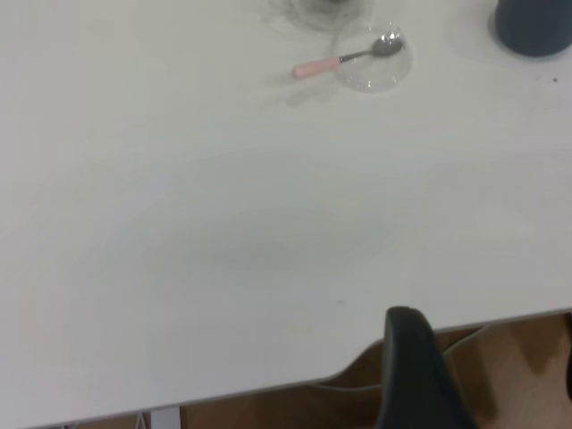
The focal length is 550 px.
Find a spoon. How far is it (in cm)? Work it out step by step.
Position in the image: (388, 45)
Endpoints: (297, 78), (401, 39)
Size in pixels = sqrt((401 - 297)**2 + (78 - 39)**2) = 111 px
Real size ~ 11.9 cm
Distance from the camera = focal length * real size / size in pixels = 550 * 11.9 / 111 = 59.0 cm
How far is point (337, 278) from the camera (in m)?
0.480
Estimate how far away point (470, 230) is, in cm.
50.0
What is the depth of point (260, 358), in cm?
45.2
